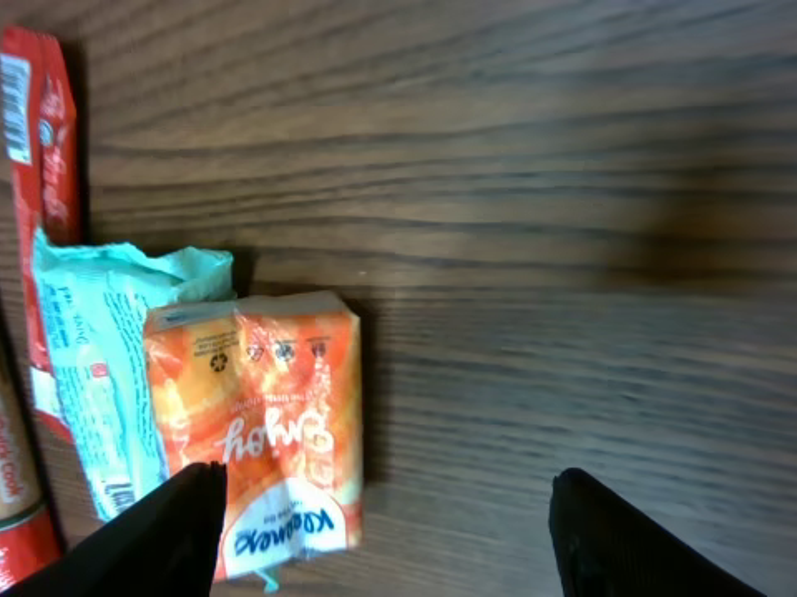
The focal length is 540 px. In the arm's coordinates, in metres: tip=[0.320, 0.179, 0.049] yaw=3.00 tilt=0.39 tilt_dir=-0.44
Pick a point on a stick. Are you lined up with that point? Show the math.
Stick: at (42, 150)
Going straight down, the gripper lands at: (471, 361)
Error right in the picture ≈ -0.144 m
Error up in the picture ≈ 0.054 m
Picture right, in the arm's axes = (cos(yaw), sin(yaw)) = (cos(3.00), sin(3.00)) = (-0.990, 0.141)
Picture up, in the arm's axes = (-sin(yaw), cos(yaw)) = (-0.141, -0.990)
Move = error right × picture right + error up × picture up = -0.144 × (-0.990, 0.141) + 0.054 × (-0.141, -0.990) = (0.135, -0.074) m
Goal = tip + move = (0.320, 0.179) + (0.135, -0.074) = (0.455, 0.105) m
Length of the move = √(0.135² + (-0.074)²) = 0.154 m
Lined up (within 0.02 m)? 0.154 ≥ 0.02, so no
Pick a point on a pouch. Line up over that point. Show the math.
Pouch: at (264, 422)
Going straight down, the gripper lands at: (471, 361)
Error right in the picture ≈ -0.048 m
Error up in the picture ≈ -0.013 m
Picture right, in the arm's axes = (cos(yaw), sin(yaw)) = (cos(3.00), sin(3.00)) = (-0.990, 0.141)
Picture up, in the arm's axes = (-sin(yaw), cos(yaw)) = (-0.141, -0.990)
Move = error right × picture right + error up × picture up = -0.048 × (-0.990, 0.141) + (-0.013) × (-0.141, -0.990) = (0.049, 0.006) m
Goal = tip + move = (0.320, 0.179) + (0.049, 0.006) = (0.369, 0.185) m
Length of the move = √(0.049² + 0.006²) = 0.049 m
Already lined up (within 0.02 m)? 0.049 ≥ 0.02, so no
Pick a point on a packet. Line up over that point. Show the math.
Packet: at (103, 382)
Going straight down, the gripper lands at: (471, 361)
Error right in the picture ≈ -0.117 m
Error up in the picture ≈ -0.019 m
Picture right, in the arm's axes = (cos(yaw), sin(yaw)) = (cos(3.00), sin(3.00)) = (-0.990, 0.141)
Picture up, in the arm's axes = (-sin(yaw), cos(yaw)) = (-0.141, -0.990)
Move = error right × picture right + error up × picture up = -0.117 × (-0.990, 0.141) + (-0.019) × (-0.141, -0.990) = (0.119, 0.002) m
Goal = tip + move = (0.320, 0.179) + (0.119, 0.002) = (0.439, 0.181) m
Length of the move = √(0.119² + 0.002²) = 0.119 m
Already lined up (within 0.02 m)? 0.119 ≥ 0.02, so no
